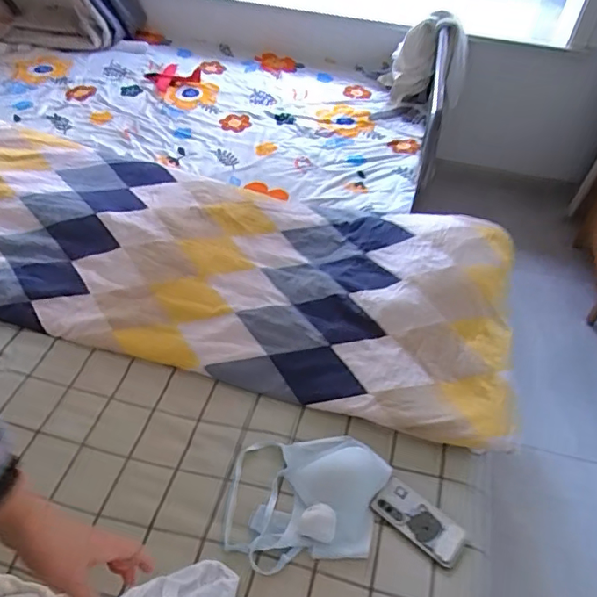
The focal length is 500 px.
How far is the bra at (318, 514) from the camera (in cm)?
90.9
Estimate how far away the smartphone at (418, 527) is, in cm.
89.5
